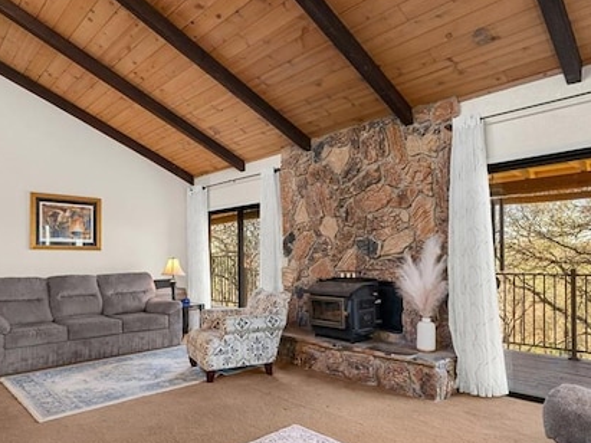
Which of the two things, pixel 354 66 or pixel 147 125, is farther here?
pixel 147 125

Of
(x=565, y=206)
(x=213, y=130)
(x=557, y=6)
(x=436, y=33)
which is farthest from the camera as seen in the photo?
(x=213, y=130)

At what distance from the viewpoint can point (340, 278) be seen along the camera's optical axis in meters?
4.56

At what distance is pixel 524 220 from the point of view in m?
4.20

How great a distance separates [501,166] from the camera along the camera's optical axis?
383 centimetres

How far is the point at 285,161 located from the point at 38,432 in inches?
150

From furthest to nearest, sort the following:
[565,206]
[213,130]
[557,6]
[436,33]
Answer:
[213,130], [565,206], [436,33], [557,6]

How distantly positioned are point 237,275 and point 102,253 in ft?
6.46

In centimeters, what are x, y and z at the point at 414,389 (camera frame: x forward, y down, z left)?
(353, 139, -96)

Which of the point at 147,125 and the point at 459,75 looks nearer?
the point at 459,75

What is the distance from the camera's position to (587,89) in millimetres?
3348

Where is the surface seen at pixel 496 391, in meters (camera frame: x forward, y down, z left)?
(3.53, 1.38, -1.60)

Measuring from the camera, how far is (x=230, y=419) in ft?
9.58

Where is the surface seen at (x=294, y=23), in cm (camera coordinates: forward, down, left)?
(351, -156, 3)

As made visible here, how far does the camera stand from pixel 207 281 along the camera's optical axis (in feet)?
20.8

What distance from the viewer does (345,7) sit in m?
3.26

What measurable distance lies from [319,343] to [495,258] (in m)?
1.74

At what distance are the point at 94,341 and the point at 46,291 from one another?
1.00m

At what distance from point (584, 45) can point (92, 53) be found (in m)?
4.28

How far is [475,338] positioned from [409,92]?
2.20 m

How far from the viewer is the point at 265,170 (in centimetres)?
544

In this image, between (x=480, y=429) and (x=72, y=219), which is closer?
(x=480, y=429)

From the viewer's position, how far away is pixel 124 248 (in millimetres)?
5883
